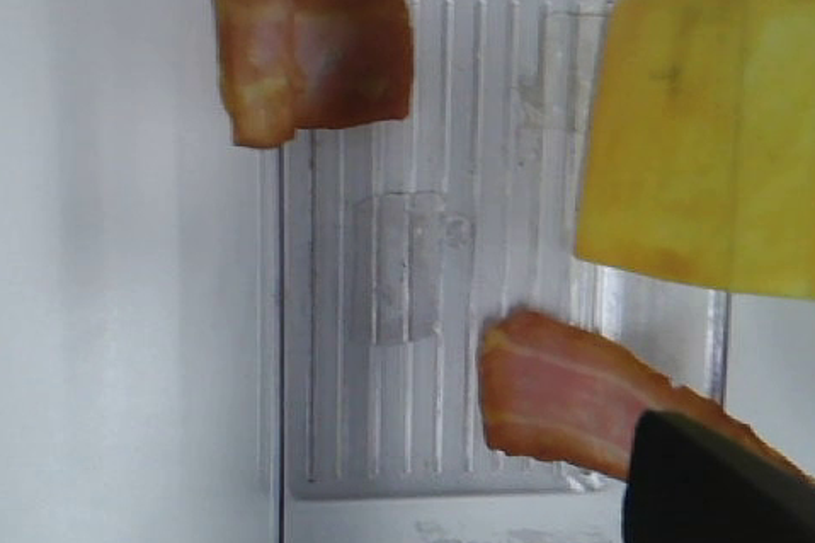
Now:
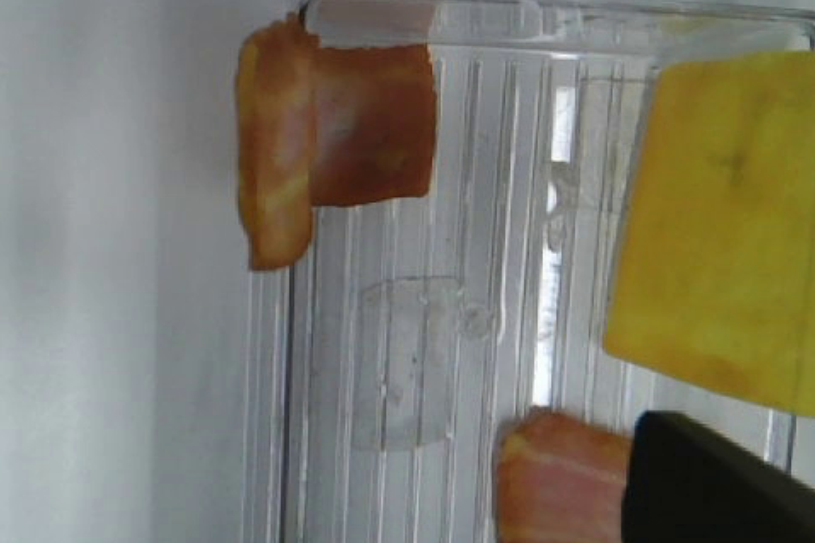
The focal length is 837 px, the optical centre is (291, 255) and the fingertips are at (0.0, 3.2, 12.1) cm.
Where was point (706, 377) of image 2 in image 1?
[655, 267]
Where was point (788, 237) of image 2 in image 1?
[716, 137]
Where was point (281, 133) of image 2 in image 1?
[256, 39]
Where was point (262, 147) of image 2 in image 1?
[237, 46]
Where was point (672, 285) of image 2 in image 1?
[626, 190]
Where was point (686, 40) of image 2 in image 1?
out of view
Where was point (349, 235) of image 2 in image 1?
[341, 158]
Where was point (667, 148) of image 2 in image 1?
[618, 70]
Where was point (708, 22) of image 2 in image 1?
out of view
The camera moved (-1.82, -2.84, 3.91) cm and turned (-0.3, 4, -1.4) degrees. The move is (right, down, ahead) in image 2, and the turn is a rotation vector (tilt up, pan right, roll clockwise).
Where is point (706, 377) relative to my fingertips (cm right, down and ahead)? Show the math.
In image 1: (655, 267)
Lens distortion: small
Corrected for the turn = (655, 267) rotated by (0.3, -4, 1.4) degrees = (587, 270)
Parallax in x = 587 − 706 = -119 px
Pixels from centre = 587 − 291 = 296 px
Depth = (focal length × move right − pixels from centre × move ahead) / parallax = (837 × (-1.82) − 296 × 3.91) / (-119) = (-1523.34 − 1157.36) / (-119) = -2680.7 / (-119) = 22.5 cm
Right of the camera ≈ 11.0 cm
Down from the camera ≈ 3.2 cm
Offset = (right, down, depth) − fingertips = (11.0, 3.2, 22.5) − (0.0, 3.2, 12.1) = (11.0, 0.0, 10.4) cm
Between the fingers? no
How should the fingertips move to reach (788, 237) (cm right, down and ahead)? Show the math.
In image 1: (716, 137)
Lens distortion: small
Corrected for the turn = (716, 137) rotated by (0.3, -4, 1.4) degrees = (648, 146)
Parallax in x = 648 − 788 = -140 px
Pixels from centre = 648 − 291 = 357 px
Depth = (focal length × move right − pixels from centre × move ahead) / parallax = (837 × (-1.82) − 357 × 3.91) / (-140) = (-1523.34 − 1395.87) / (-140) = -2919.21 / (-140) = 20.9 cm
Right of the camera = (x − centre x) × depth / focal length = (788 − 291) × 20.9 / 837 = 12.4 cm
Down from the camera = (y − centre y) × depth / focal length = (237 − 255) × 20.9 / 837 = -0.4 cm
Offset = (right, down, depth) − fingertips = (12.4, -0.4, 20.9) − (0.0, 3.2, 12.1) = (12.4, -3.6, 8.8) cm
Between the fingers? no
